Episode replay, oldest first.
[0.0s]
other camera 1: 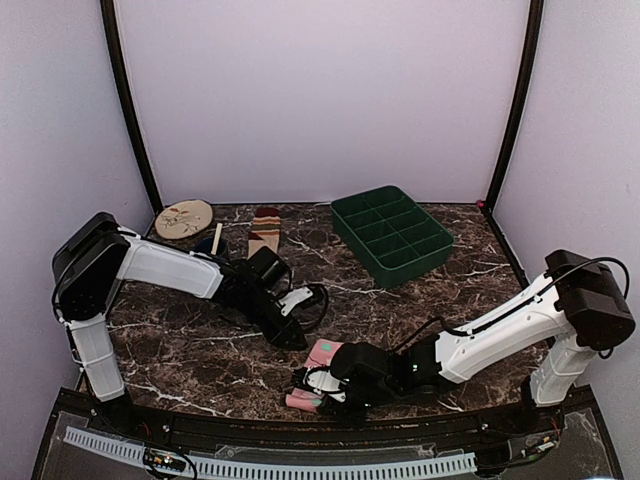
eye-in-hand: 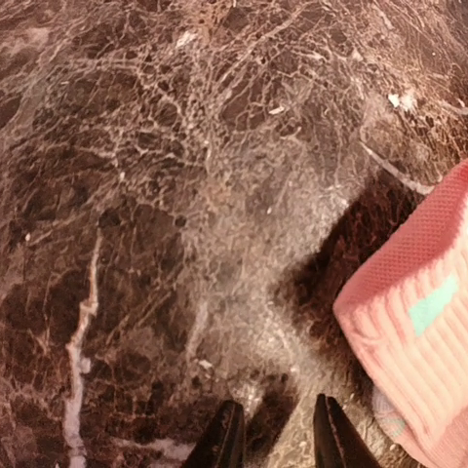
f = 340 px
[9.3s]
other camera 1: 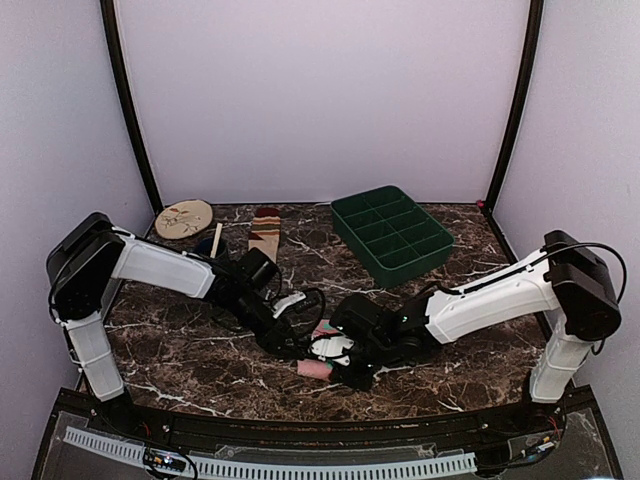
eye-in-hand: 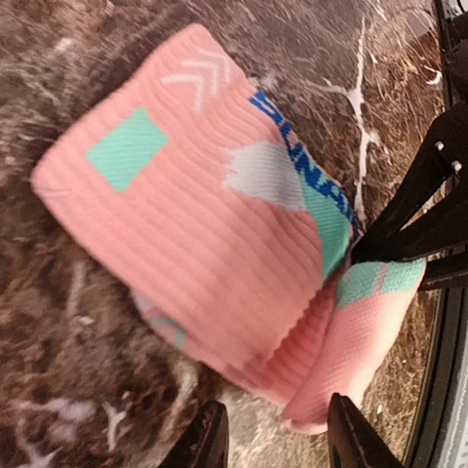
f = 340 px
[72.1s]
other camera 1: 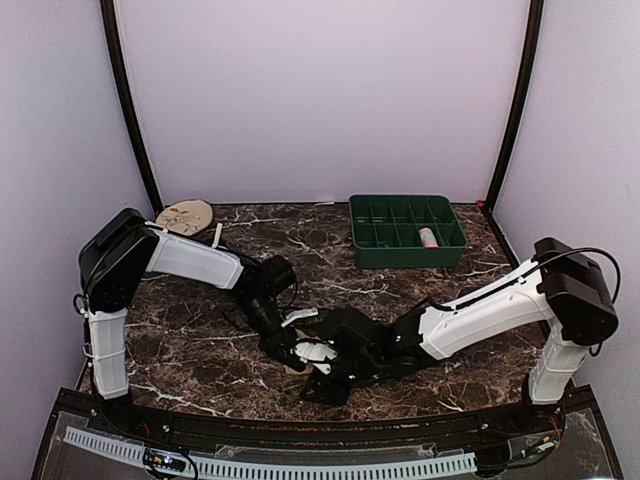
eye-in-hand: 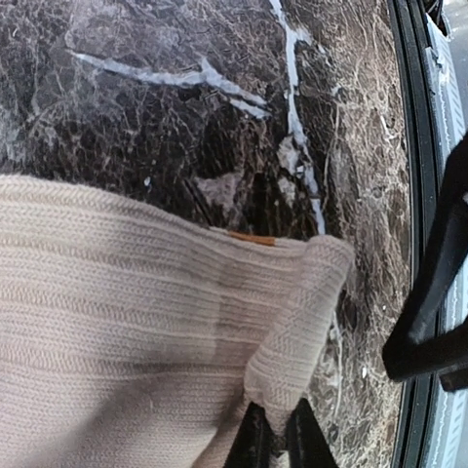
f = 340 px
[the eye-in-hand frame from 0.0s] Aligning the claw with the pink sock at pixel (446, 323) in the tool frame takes five centimetres right and two centimetres up.
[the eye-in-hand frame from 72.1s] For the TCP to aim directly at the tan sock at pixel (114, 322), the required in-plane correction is four centimetres left and four centimetres up.
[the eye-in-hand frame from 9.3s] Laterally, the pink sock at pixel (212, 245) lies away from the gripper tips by two centimetres left.
